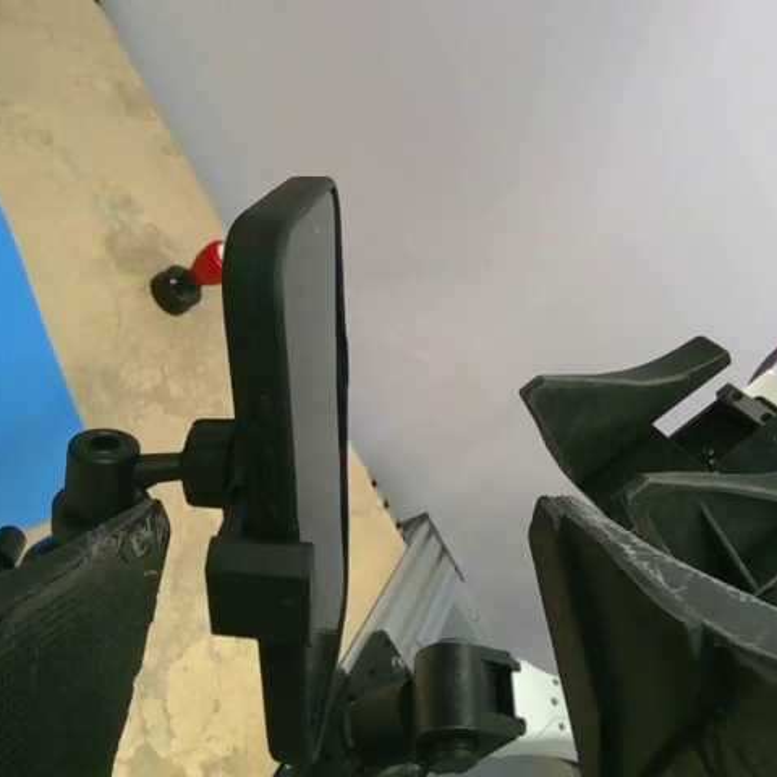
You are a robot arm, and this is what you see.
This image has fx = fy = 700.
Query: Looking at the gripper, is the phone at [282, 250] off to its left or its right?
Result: left
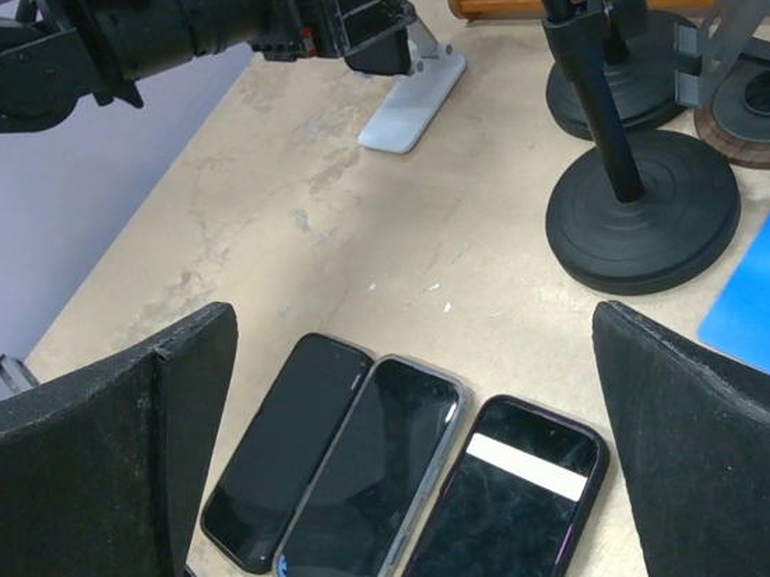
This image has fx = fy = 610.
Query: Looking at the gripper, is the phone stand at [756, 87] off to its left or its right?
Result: right
